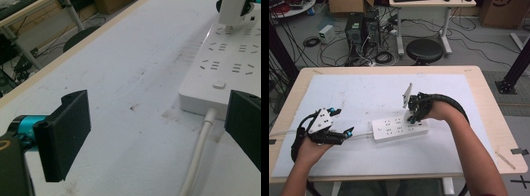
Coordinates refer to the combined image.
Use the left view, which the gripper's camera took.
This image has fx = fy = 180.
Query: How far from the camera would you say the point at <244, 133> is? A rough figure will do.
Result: The point at <244, 133> appears at a camera distance of 3 in.
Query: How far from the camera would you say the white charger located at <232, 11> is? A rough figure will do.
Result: From where the picture was taken, the white charger located at <232, 11> is about 9 in away.
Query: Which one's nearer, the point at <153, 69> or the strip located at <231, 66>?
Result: Looking at the point at <153, 69> and the strip located at <231, 66>, what sits nearer the lens is the strip located at <231, 66>.
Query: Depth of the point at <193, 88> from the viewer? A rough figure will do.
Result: Looking through the camera, the point at <193, 88> is about 8 in away.
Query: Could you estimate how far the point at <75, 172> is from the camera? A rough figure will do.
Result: The z-distance from the camera to the point at <75, 172> is 8 in.
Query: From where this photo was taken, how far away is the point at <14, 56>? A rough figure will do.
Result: In this image, the depth of the point at <14, 56> is roughly 93 in.
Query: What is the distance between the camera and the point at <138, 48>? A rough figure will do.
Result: The point at <138, 48> has a depth from the camera of 14 in.
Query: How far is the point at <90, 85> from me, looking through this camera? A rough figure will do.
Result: The point at <90, 85> lies at roughly 13 in from the camera.
